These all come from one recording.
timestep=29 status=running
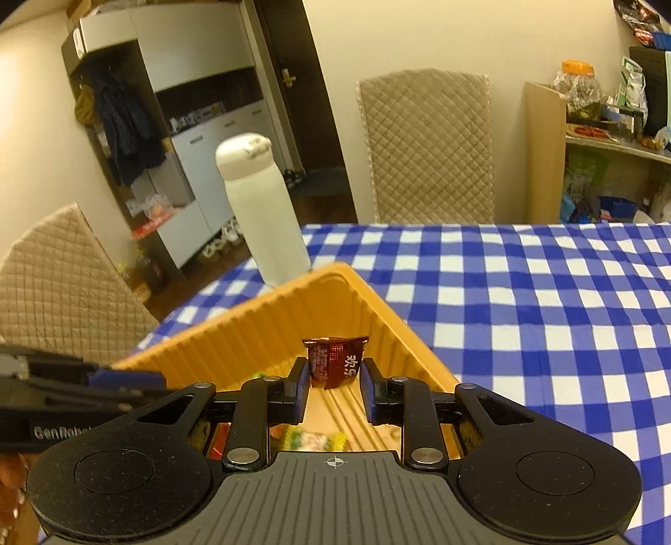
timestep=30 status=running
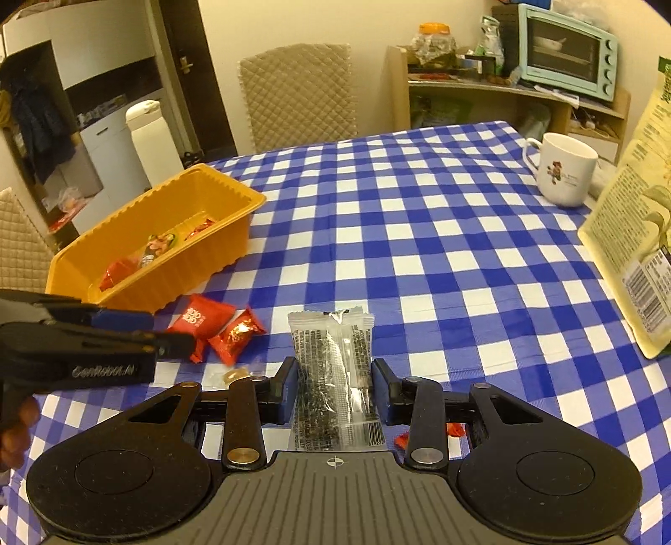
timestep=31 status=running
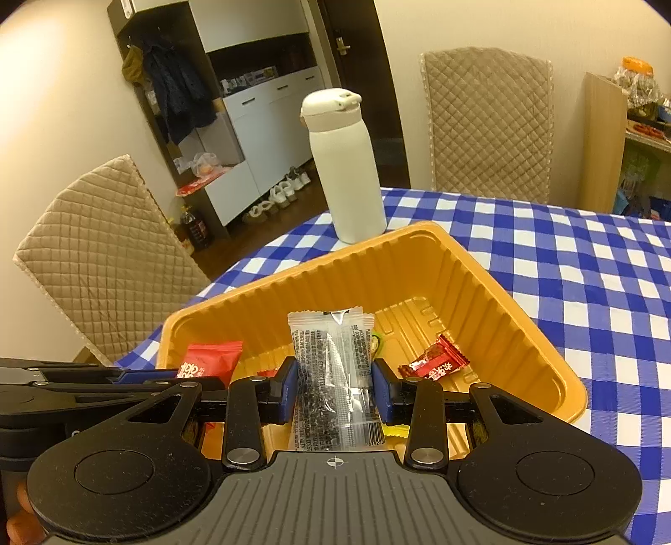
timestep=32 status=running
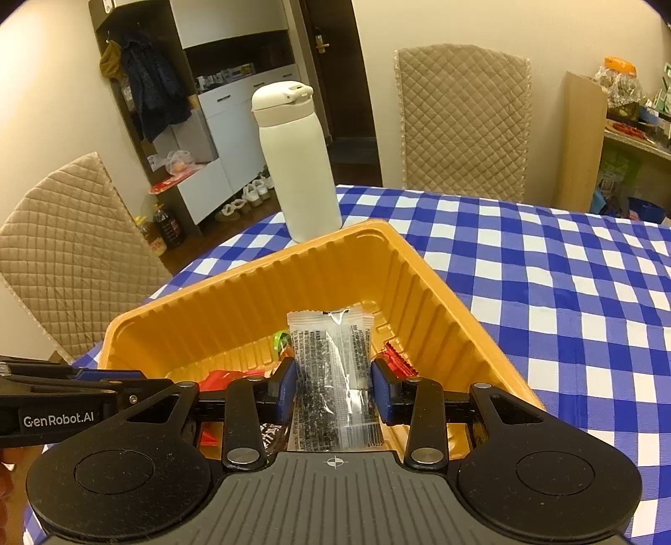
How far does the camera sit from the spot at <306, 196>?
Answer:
Approximately 33.5 cm
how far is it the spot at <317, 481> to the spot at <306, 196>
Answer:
Approximately 31.7 cm
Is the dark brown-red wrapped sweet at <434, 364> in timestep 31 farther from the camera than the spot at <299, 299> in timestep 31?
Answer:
No
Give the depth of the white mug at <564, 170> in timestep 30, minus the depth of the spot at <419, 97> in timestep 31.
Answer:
-70.6 cm
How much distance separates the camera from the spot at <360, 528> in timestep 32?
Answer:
Approximately 3.9 cm
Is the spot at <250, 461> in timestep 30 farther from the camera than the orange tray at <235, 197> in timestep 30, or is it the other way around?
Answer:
The orange tray at <235, 197> in timestep 30
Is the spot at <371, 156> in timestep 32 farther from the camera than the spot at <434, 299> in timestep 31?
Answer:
Yes
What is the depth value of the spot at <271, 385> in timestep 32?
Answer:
Approximately 9.8 cm
